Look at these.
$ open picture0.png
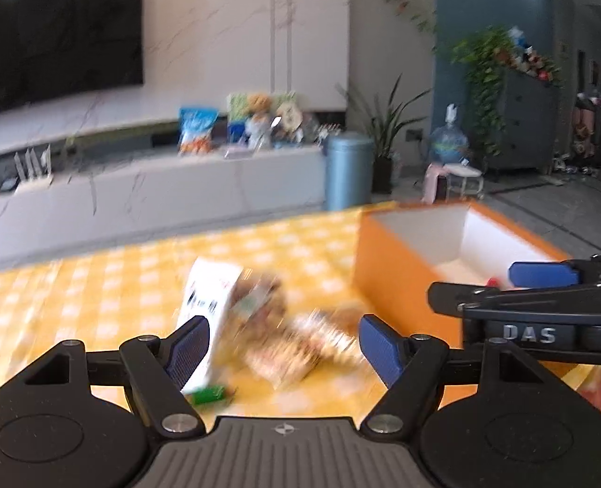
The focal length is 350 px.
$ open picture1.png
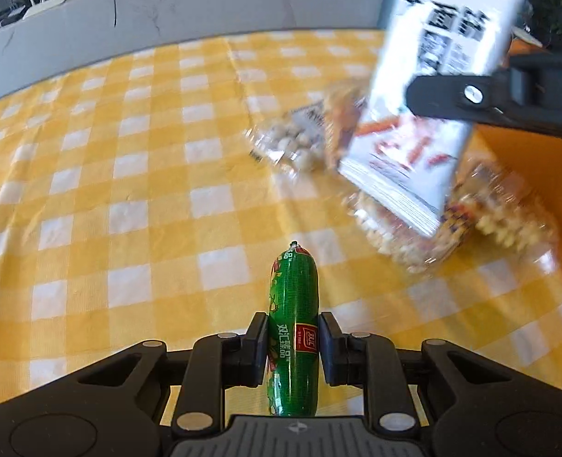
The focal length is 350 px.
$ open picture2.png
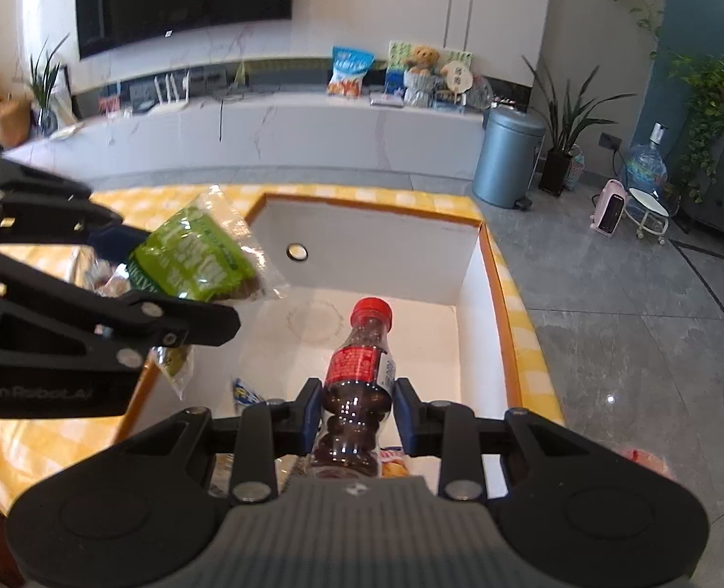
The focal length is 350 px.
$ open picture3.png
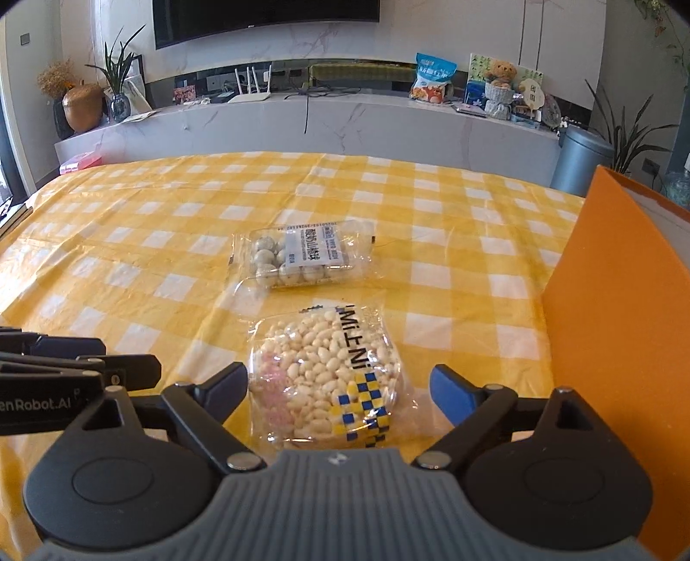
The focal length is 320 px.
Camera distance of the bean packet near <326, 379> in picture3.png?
0.153 m
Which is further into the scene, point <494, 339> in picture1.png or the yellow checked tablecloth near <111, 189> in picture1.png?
the yellow checked tablecloth near <111, 189> in picture1.png
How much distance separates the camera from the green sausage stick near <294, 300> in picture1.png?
0.130 m
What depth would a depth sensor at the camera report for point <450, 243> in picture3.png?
0.275 m
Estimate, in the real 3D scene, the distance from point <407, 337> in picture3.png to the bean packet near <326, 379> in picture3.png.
0.070 m
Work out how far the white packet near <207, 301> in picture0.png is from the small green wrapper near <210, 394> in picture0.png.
0.087 m
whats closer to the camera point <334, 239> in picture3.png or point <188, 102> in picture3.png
point <334, 239> in picture3.png
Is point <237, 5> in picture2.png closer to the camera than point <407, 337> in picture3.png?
no
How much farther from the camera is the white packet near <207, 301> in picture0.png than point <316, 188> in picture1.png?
0.045 m
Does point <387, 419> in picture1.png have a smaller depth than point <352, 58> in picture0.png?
yes
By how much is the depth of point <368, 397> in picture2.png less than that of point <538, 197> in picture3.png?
0.230 m
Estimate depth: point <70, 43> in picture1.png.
1.076 m
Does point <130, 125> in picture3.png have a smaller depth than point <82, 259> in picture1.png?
no
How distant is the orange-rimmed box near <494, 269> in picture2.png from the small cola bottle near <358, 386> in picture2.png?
0.188 m
